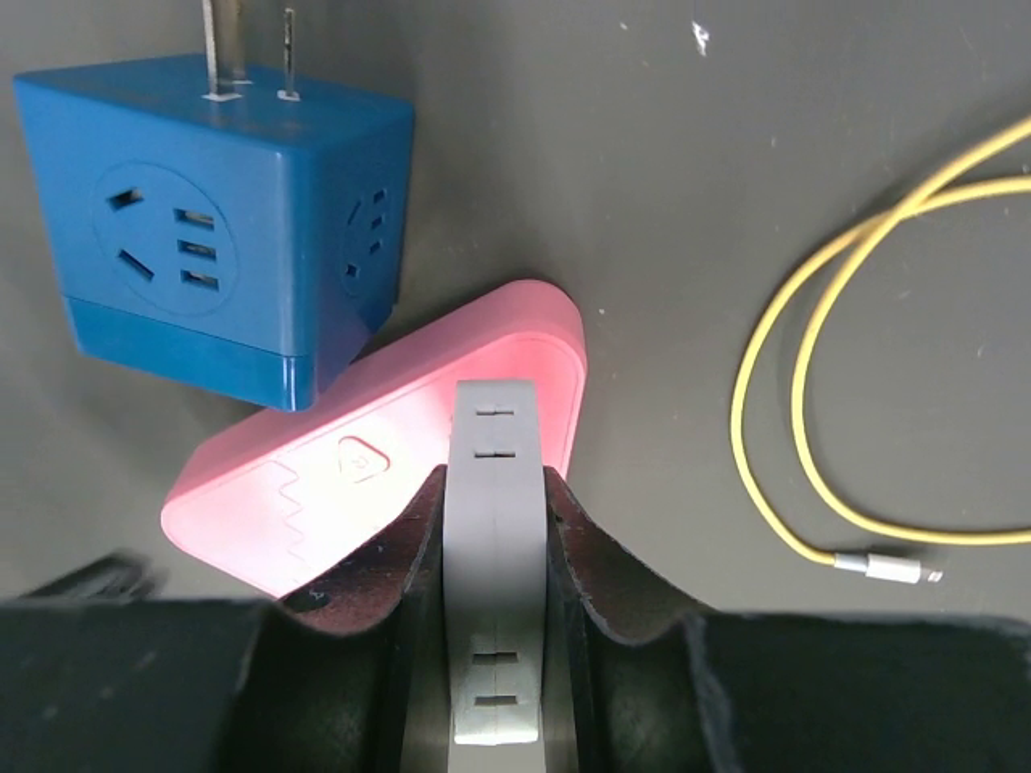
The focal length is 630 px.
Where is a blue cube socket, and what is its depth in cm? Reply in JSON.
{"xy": [226, 226], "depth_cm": 11.9}
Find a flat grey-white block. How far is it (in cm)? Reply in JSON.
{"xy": [496, 435], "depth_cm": 11.7}
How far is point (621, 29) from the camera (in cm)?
14.1
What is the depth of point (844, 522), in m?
0.199
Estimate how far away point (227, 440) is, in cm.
18.5
